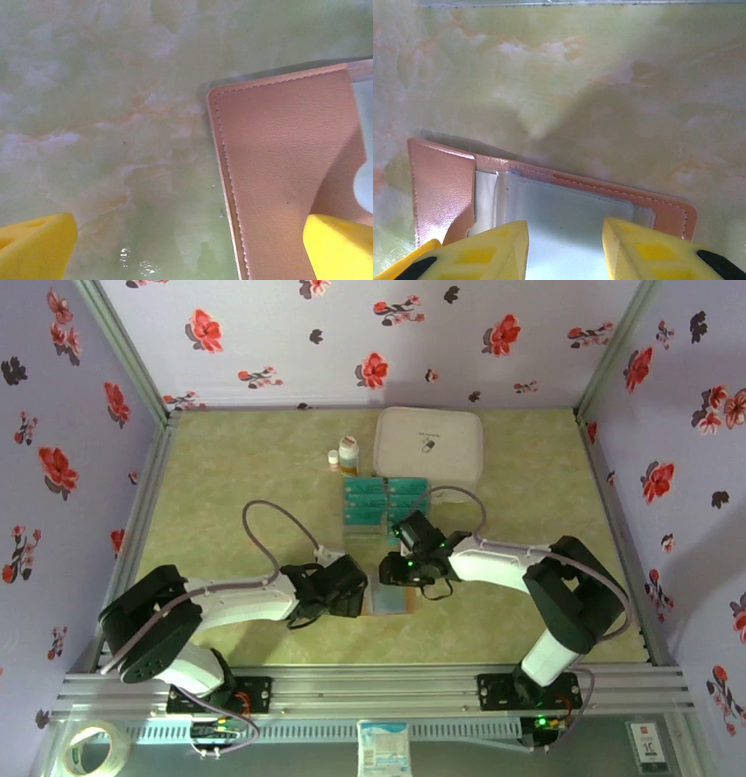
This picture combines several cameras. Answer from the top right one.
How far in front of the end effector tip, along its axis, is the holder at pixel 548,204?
16 mm
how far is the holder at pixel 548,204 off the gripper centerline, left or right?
8 mm to the left
